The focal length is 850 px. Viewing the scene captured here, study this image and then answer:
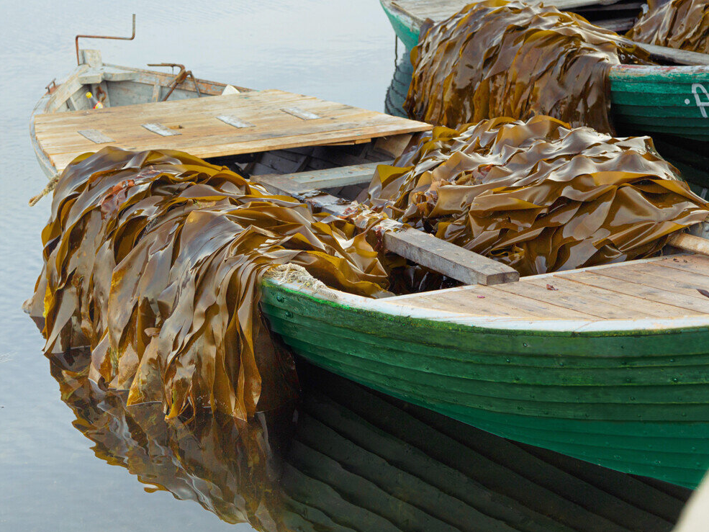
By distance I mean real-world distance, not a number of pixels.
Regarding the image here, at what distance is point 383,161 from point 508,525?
12.1 feet

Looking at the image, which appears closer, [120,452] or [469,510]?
[469,510]

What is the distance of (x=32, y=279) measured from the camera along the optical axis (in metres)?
7.02

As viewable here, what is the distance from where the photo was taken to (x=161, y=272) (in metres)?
4.46

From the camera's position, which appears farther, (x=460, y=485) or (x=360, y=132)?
(x=360, y=132)

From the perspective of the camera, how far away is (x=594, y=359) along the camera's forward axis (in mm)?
3073

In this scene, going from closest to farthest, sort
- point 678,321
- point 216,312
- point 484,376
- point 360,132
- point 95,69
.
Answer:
point 678,321 → point 484,376 → point 216,312 → point 360,132 → point 95,69

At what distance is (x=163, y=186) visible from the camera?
16.3ft

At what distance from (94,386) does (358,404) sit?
1.64 metres

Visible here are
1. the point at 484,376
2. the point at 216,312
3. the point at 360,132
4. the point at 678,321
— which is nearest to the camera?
the point at 678,321

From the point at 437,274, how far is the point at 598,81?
11.0 ft

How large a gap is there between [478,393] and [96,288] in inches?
96.7

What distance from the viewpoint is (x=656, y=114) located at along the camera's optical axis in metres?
7.44

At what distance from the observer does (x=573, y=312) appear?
3503 mm

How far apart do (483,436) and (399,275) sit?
1.09 meters

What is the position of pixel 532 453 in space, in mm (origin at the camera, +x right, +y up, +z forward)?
(855, -900, 4105)

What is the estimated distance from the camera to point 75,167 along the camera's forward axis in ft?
18.0

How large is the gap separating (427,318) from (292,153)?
3902mm

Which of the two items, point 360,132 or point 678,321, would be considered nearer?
point 678,321

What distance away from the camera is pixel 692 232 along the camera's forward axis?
13.9ft

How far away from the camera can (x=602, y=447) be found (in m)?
3.47

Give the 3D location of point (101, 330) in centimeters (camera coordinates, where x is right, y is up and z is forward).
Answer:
(-150, -38, 500)

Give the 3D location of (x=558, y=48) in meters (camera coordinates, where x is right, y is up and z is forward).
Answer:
(1.79, 1.91, 7.46)
